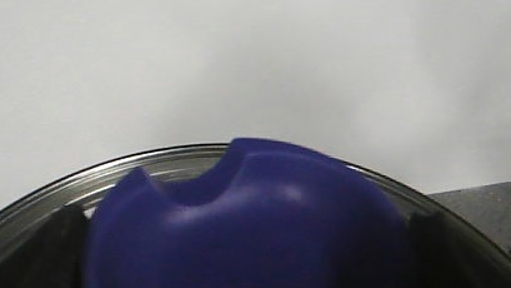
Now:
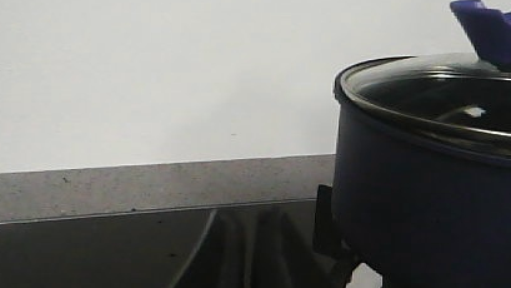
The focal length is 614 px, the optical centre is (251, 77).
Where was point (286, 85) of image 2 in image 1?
[358, 131]
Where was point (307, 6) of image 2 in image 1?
[392, 39]
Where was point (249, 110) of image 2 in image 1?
hidden
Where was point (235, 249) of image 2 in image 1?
on the gripper
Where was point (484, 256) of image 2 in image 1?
out of view
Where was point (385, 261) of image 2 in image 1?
out of view
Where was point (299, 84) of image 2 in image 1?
[373, 128]
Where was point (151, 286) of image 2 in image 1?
out of view
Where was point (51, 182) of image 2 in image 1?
hidden
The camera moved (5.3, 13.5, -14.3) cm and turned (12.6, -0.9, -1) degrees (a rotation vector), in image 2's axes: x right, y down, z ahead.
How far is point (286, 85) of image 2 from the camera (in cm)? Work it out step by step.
Match in image 1: (358, 131)
Lens distortion: small
Corrected for the turn = (358, 131) rotated by (-12.6, 0.9, 1) degrees = (371, 275)
Shift in y = 275 - 85 = 190 px
Pixels from centre = 275 - 77 = 198 px
Depth = (focal length * move down - pixels from centre * move ahead) / shift = (614 * 13.5 - 198 * (-14.3)) / 190 = (8289 - (-2831.4)) / 190 = 11120.4 / 190 = 58.5 cm
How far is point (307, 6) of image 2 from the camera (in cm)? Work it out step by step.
Match in image 1: (392, 39)
Lens distortion: small
Corrected for the turn = (392, 39) rotated by (-12.6, 0.9, 1) degrees = (403, 178)
Shift in y = 178 - 6 = 172 px
Pixels from centre = 178 - 77 = 101 px
Depth = (focal length * move down - pixels from centre * move ahead) / shift = (614 * 13.5 - 101 * (-14.3)) / 172 = (8289 - (-1444.3)) / 172 = 9733.3 / 172 = 56.6 cm
